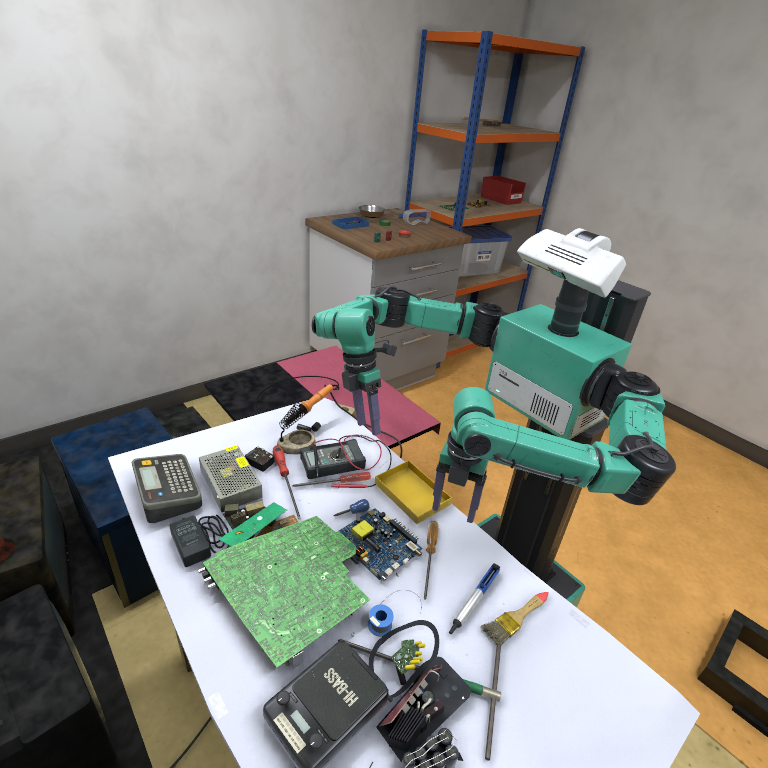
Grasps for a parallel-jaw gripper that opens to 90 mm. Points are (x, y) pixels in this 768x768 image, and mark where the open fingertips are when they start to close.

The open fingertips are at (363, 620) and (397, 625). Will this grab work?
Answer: Yes

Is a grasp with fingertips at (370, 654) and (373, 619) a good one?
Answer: No

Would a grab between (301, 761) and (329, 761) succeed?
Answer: No

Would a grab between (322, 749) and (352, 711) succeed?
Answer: No

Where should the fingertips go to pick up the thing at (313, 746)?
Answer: [[302, 746], [329, 744]]

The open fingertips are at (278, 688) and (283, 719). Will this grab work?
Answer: Yes

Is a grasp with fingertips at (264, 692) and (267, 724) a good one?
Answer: No

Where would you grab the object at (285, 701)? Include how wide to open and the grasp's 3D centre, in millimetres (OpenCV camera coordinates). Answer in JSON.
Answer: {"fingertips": [[269, 705], [296, 700]], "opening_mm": 41, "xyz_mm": [-155, 492, 782]}

